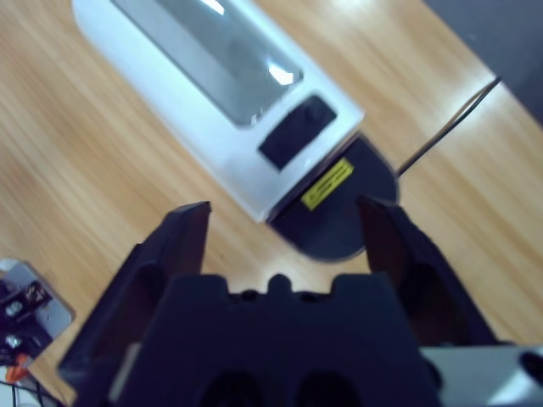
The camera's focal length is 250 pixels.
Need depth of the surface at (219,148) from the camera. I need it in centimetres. Roughly 15.5 cm.
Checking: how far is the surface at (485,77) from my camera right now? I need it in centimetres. Roughly 37.9 cm.
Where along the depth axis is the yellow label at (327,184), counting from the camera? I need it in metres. Roughly 0.193 m.
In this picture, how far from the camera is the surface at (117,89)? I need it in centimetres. Roughly 35.2 cm.
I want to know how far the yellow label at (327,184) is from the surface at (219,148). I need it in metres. Roughly 0.085 m.
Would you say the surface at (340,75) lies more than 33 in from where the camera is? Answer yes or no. No.
